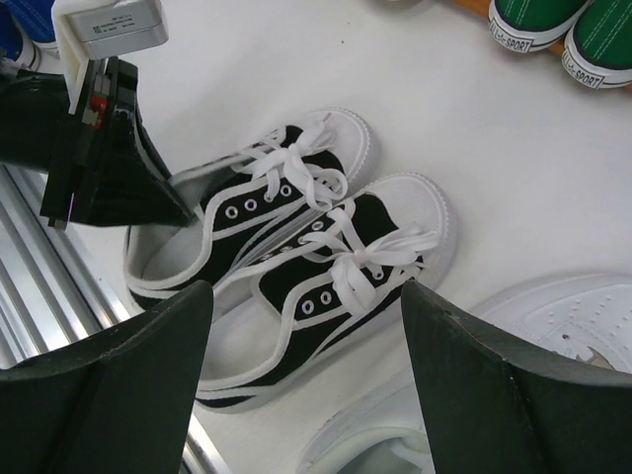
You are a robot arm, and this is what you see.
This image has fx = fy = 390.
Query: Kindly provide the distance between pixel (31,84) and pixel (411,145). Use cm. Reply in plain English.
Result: About 28.0 cm, straight-line.
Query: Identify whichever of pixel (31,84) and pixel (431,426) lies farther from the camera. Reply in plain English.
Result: The farther one is pixel (31,84).
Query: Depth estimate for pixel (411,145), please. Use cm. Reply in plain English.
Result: About 34.8 cm from the camera.
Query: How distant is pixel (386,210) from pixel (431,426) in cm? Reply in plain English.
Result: Straight line: 19.4 cm.
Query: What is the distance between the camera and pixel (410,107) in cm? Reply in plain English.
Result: 35.9 cm, roughly.
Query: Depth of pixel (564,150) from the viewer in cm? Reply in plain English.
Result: The depth is 32.0 cm.
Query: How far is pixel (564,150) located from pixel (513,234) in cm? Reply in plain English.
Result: I get 8.6 cm.
